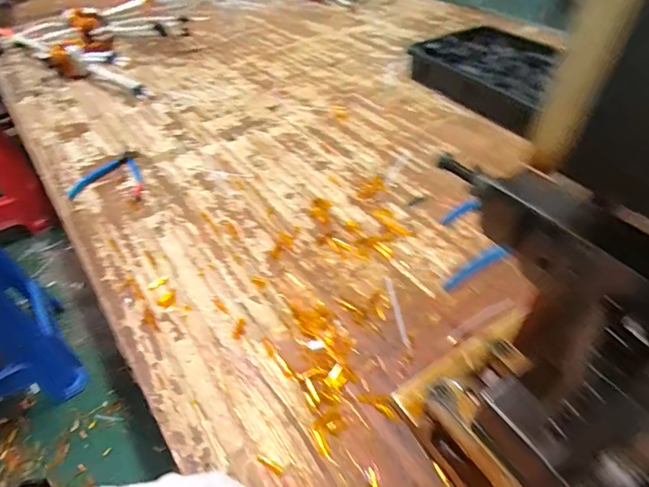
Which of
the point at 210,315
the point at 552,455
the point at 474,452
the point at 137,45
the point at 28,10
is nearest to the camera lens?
the point at 552,455

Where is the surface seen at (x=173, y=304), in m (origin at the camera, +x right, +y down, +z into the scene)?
(-0.180, 0.073, 0.492)

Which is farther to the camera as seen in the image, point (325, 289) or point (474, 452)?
point (325, 289)

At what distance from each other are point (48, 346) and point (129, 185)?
0.79 metres

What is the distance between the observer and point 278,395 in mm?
418

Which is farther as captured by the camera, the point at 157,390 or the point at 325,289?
the point at 325,289

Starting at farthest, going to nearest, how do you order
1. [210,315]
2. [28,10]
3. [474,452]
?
[28,10], [210,315], [474,452]

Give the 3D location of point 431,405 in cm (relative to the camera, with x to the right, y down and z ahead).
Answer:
(8.4, 12.7, 33.6)

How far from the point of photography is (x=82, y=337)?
1.28 metres

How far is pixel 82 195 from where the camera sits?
0.63m

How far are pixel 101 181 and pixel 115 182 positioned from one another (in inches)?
0.89

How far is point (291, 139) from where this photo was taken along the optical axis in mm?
763

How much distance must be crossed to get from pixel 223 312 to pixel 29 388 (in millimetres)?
989

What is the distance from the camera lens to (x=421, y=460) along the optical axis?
0.38 meters

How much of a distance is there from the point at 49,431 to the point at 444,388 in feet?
3.95

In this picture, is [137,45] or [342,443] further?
[137,45]

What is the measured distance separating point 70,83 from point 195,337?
0.74 metres

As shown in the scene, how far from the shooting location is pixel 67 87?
87.1 cm

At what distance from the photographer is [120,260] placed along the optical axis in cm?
54.3

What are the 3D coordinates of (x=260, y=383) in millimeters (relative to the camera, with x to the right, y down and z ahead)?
(-66, 143, 427)

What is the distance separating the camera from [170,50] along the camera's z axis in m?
1.02

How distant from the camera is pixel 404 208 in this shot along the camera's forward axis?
0.63 metres

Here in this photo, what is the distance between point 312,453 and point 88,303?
1.25m
